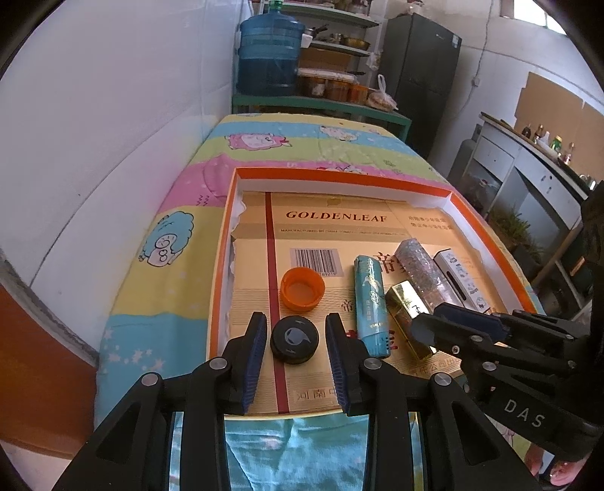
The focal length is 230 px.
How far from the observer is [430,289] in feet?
0.552

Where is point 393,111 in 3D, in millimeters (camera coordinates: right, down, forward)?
(482, -742, 936)

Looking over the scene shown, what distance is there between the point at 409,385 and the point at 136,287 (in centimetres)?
19.1

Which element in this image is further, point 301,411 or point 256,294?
point 256,294

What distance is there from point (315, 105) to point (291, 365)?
38.71 inches

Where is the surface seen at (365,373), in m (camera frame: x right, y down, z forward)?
(0.024, 0.041, 0.073)

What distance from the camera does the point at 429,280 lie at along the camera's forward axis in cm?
17.0

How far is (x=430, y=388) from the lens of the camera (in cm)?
6.3

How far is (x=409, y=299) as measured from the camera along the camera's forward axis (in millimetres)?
156

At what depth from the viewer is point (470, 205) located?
0.344 metres

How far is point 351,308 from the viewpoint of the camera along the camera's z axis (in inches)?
6.50

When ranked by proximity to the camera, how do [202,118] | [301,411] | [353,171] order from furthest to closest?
[202,118]
[353,171]
[301,411]

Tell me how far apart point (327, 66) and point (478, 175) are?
3.792 feet

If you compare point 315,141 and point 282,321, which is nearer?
point 282,321

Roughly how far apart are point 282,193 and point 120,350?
8.77 inches

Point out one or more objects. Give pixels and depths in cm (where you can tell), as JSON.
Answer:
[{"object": "orange cap", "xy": [302, 289], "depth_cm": 16.3}, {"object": "black bottle cap", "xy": [294, 340], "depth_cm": 13.3}, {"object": "blue water jug", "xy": [270, 53]}, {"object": "orange-rimmed tray", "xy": [227, 234]}]

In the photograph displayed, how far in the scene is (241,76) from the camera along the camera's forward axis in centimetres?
72.8

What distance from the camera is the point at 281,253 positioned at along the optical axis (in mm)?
187
